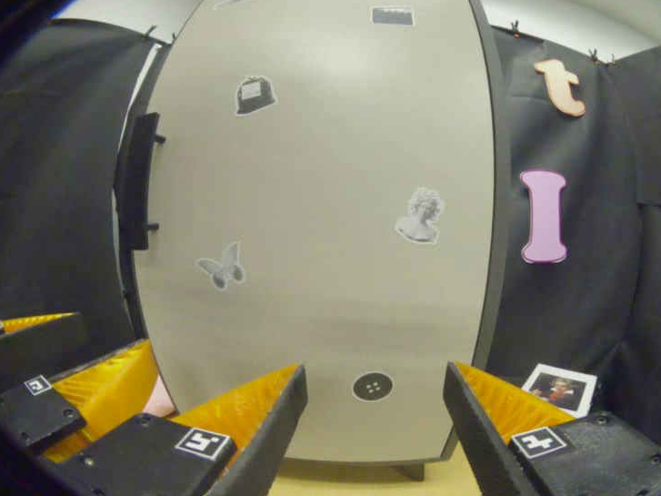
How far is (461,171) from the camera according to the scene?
8.73 inches

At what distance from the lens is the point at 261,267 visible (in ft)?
0.831

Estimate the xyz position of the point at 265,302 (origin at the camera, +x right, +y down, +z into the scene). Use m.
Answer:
(-0.061, 0.056, 0.257)

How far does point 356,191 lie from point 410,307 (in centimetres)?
12.2

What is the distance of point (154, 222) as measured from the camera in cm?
25.8

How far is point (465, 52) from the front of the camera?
0.201 meters

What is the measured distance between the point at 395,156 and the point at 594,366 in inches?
46.02

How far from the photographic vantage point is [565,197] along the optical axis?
26.19 inches

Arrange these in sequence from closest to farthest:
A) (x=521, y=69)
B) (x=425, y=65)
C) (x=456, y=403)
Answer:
1. (x=456, y=403)
2. (x=425, y=65)
3. (x=521, y=69)

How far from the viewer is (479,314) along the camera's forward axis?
0.769ft

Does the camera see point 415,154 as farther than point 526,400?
Yes

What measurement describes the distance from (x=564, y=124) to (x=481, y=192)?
2.760 feet

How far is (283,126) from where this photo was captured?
235mm

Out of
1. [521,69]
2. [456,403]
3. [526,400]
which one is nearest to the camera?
[526,400]

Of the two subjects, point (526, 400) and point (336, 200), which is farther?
point (336, 200)

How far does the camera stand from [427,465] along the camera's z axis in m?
0.350

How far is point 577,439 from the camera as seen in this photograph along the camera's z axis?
0.045m

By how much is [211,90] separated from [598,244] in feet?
3.558

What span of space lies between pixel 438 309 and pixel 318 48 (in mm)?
305

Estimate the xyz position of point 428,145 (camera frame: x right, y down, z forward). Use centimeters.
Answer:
(8.0, -10.0, 22.3)

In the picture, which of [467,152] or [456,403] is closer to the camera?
[456,403]

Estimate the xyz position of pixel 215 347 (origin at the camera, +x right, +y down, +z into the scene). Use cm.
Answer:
(-12.2, 11.4, 27.0)

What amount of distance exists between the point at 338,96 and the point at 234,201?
0.140 meters
